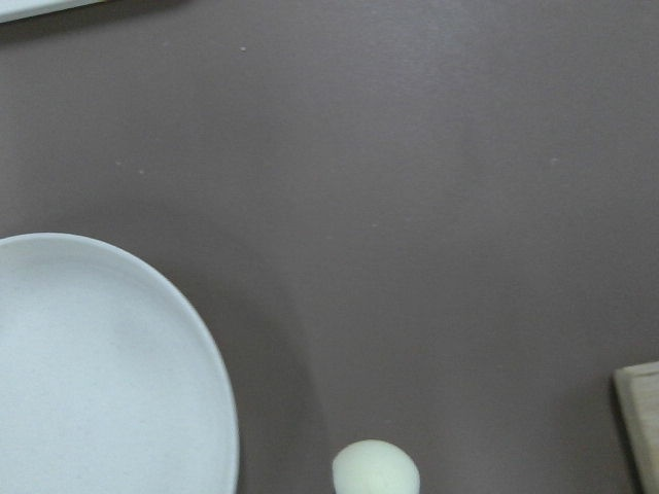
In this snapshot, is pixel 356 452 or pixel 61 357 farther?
pixel 61 357

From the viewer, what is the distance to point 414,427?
235 mm

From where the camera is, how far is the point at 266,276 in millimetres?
252

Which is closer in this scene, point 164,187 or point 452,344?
point 452,344

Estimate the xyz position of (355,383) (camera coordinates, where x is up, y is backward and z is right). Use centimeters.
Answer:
(-7.0, -24.0, 1.3)

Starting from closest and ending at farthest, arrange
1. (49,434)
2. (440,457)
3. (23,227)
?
(440,457) → (49,434) → (23,227)

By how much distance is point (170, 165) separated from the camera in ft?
0.870

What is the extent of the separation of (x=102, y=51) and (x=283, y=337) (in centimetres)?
19.7

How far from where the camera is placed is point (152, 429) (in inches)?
9.63

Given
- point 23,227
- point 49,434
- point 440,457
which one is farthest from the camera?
point 23,227

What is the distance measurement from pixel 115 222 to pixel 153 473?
135mm

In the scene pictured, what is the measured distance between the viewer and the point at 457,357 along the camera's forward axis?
23.6cm

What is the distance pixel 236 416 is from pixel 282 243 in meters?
0.092

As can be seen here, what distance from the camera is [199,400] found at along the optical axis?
240mm

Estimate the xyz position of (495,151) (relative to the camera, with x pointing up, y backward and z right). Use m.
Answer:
(0.048, -0.246, 0.085)

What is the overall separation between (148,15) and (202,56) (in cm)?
4.3

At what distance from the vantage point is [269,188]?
0.257m

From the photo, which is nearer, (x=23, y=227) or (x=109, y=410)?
(x=109, y=410)

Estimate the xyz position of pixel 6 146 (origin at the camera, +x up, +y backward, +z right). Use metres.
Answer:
(0.058, -0.279, -0.191)

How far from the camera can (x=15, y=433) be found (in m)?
0.254

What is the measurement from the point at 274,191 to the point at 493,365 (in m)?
0.143

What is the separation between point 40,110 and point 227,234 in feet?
0.452

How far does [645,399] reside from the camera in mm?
206
